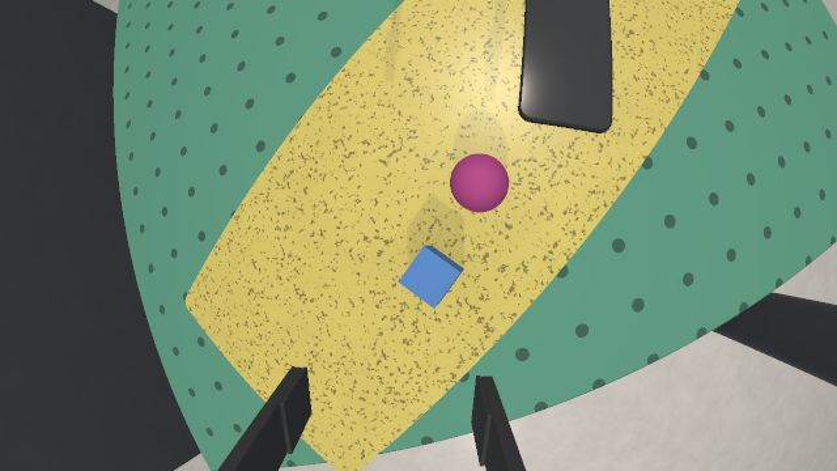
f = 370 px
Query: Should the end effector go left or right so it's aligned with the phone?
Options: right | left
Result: right
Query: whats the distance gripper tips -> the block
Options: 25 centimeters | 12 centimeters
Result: 12 centimeters
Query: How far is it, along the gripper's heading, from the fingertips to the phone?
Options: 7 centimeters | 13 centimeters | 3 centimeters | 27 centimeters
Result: 13 centimeters
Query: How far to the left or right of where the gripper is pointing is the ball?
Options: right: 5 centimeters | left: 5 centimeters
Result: right: 5 centimeters
